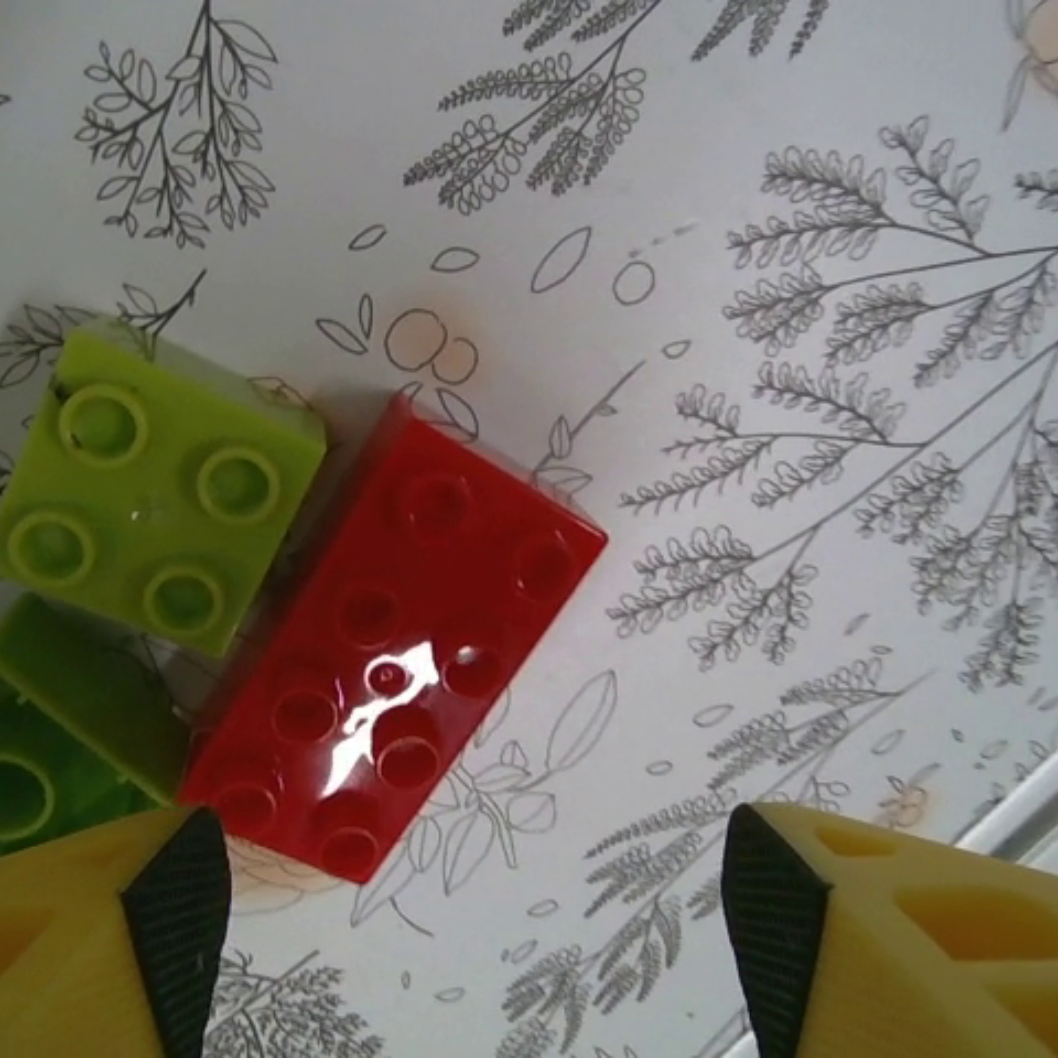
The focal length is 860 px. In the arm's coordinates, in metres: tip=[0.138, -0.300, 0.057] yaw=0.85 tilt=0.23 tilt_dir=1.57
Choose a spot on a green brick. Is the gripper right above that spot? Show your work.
Green brick: pixel (155, 481)
Where the gripper would land: (442, 731)
Offset right in the picture ≈ -0.033 m
Offset up in the picture ≈ 0.038 m
Picture right, in the arm's axes = (cos(yaw), sin(yaw)) = (cos(0.85), sin(0.85)) = (0.660, 0.751)
Picture up, in the arm's axes = (-sin(yaw), cos(yaw)) = (-0.751, 0.660)
Move = offset right × picture right + offset up × picture up = -0.033 × (0.660, 0.751) + 0.038 × (-0.751, 0.660) = (-0.050, 0.000) m
Goal = tip + move = (0.138, -0.300) + (-0.050, 0.000) = (0.088, -0.300) m
Distance to move = √((-0.050)² + 0.000²) = 0.050 m
Lined up (within 0.02 m)? 0.050 ≥ 0.02, so no
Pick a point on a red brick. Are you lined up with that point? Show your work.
Red brick: pixel (391, 640)
Where the gripper would land: (442, 731)
Offset right in the picture ≈ -0.007 m
Offset up in the picture ≈ 0.015 m
Picture right, in the arm's axes = (cos(yaw), sin(yaw)) = (cos(0.85), sin(0.85)) = (0.660, 0.751)
Picture up, in the arm's axes = (-sin(yaw), cos(yaw)) = (-0.751, 0.660)
Move = offset right × picture right + offset up × picture up = -0.007 × (0.660, 0.751) + 0.015 × (-0.751, 0.660) = (-0.016, 0.005) m
Goal = tip + move = (0.138, -0.300) + (-0.016, 0.005) = (0.122, -0.295) m
Distance to move = √((-0.016)² + 0.005²) = 0.017 m
Lined up (within 0.02 m)? 0.017 < 0.02, so yes
